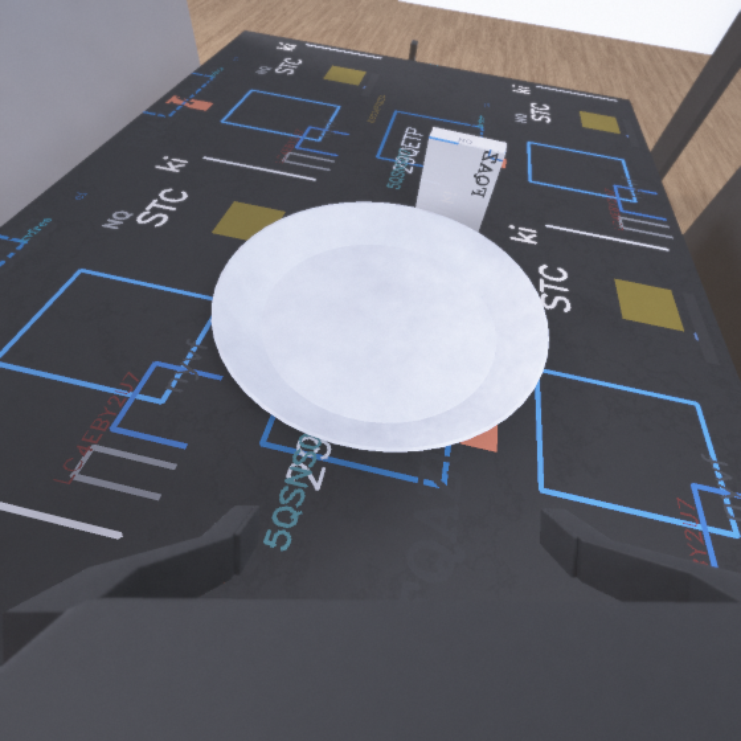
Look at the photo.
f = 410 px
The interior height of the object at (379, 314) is 2.5 centimeters.
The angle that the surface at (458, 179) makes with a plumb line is 0°.
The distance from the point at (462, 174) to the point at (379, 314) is 15.1 centimeters.
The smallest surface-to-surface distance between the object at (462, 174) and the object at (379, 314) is 0.4 centimeters.
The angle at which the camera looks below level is 54°.
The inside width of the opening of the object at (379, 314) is 25.8 centimeters.
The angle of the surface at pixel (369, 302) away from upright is 90°.
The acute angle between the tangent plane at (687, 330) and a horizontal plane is 0°.
